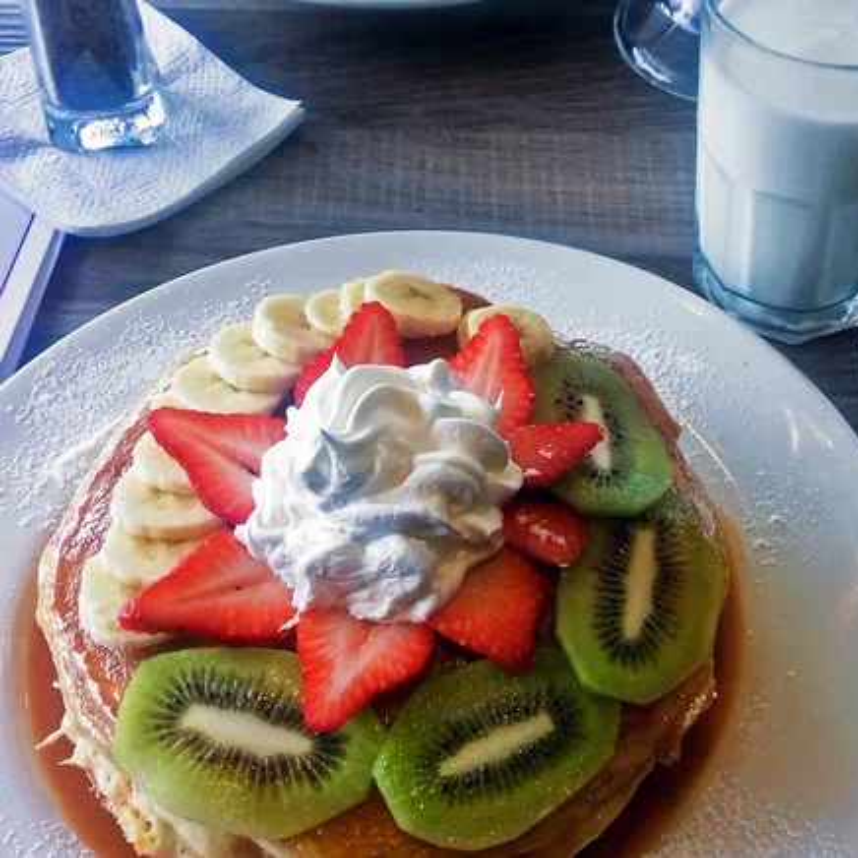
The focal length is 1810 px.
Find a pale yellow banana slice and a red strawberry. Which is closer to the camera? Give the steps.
Pale yellow banana slice: pixel (217, 392), depth ≈ 47.5 cm
Red strawberry: pixel (215, 597), depth ≈ 42.2 cm
Compare the depths: 42.2 < 47.5
Closer: red strawberry
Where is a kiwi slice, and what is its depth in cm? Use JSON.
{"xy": [239, 742], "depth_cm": 40.9}
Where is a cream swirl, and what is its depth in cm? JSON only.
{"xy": [382, 490], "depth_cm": 42.2}
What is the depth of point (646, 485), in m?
0.46
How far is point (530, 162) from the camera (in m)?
0.64
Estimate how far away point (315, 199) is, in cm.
61.5
